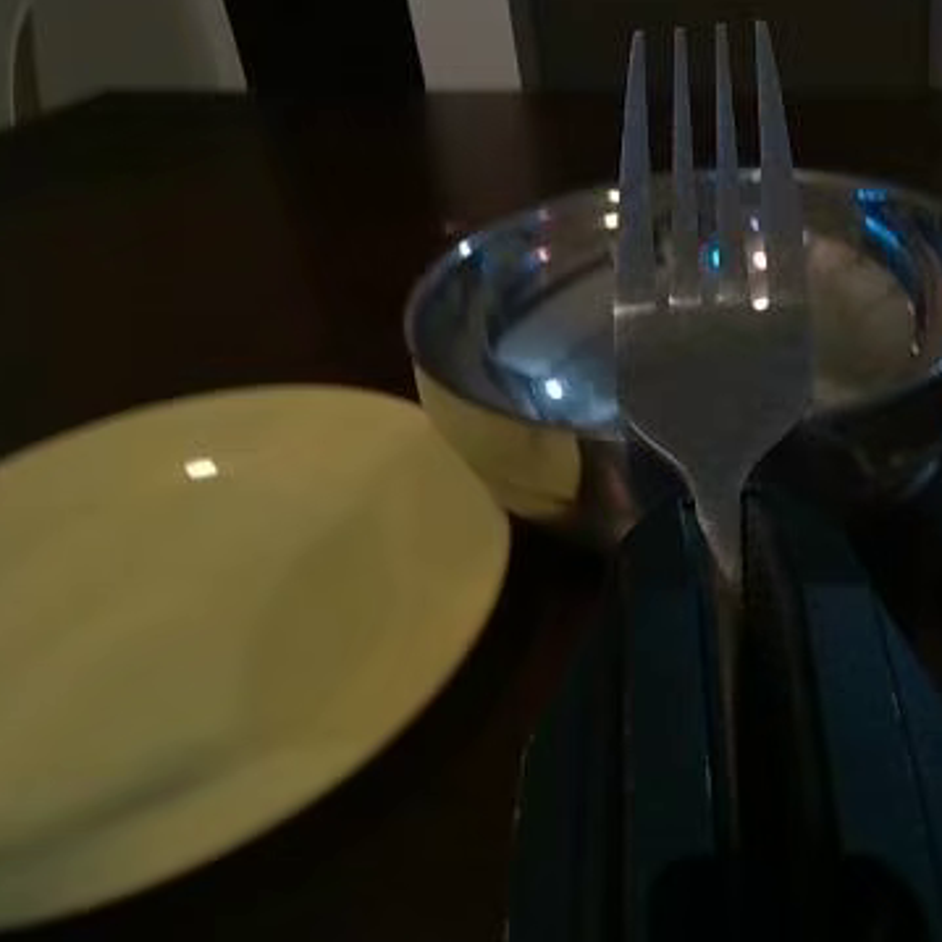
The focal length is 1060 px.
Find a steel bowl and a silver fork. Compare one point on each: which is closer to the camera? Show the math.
Steel bowl: at (507, 313), depth ≈ 31.5 cm
Silver fork: at (712, 321), depth ≈ 12.6 cm
Compare the depths: 12.6 < 31.5
Closer to the camera: silver fork
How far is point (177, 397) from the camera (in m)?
0.413
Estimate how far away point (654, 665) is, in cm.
7.5
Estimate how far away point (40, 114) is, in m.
0.925
